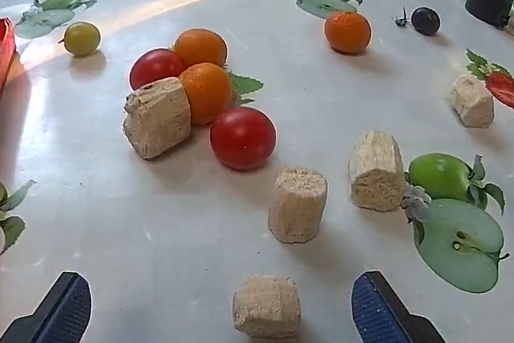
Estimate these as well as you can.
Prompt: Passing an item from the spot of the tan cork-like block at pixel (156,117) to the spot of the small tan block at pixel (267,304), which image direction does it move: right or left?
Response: right

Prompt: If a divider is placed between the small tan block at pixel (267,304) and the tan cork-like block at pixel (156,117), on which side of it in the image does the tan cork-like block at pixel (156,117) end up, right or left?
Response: left

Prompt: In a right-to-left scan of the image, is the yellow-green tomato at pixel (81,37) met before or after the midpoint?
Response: after

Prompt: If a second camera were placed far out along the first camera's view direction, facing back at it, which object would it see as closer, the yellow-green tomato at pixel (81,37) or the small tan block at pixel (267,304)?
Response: the yellow-green tomato

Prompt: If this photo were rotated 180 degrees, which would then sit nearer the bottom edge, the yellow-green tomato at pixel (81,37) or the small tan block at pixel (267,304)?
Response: the yellow-green tomato

